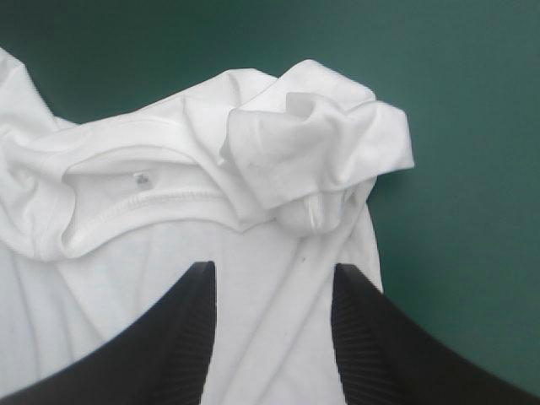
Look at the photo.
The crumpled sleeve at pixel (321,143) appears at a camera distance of 24.7 cm.
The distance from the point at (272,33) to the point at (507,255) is 22.4 cm.
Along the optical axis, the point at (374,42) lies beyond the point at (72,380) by 23.4 cm.
